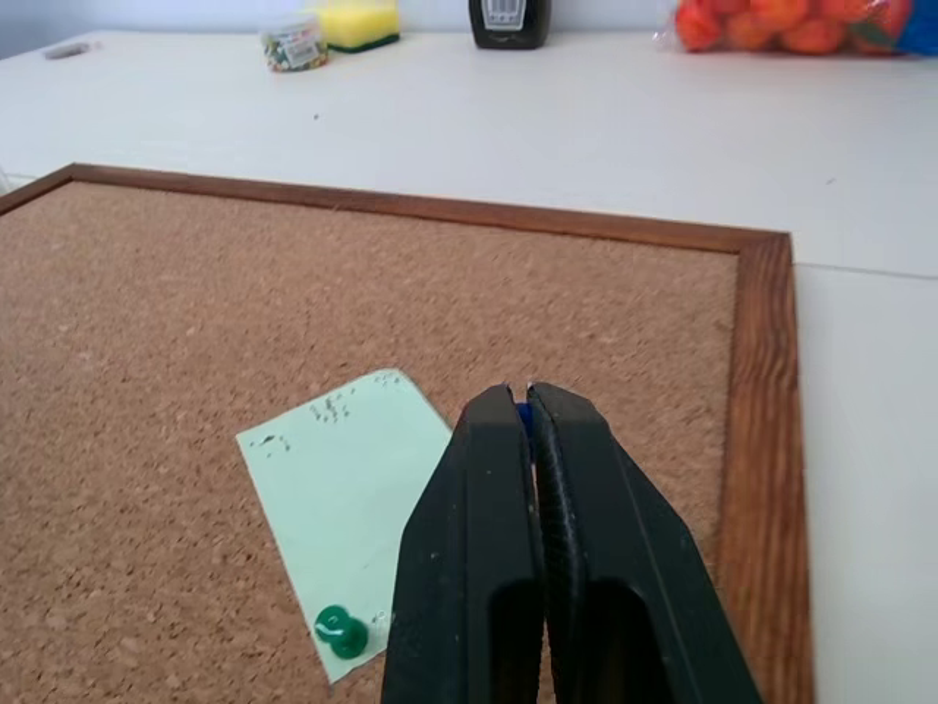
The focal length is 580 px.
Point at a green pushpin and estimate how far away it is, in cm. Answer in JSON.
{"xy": [345, 632], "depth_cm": 11.0}
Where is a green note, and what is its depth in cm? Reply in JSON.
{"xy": [353, 492], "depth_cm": 14.3}
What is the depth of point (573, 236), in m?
0.23
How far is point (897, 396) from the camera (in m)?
0.17
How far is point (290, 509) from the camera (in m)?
0.14
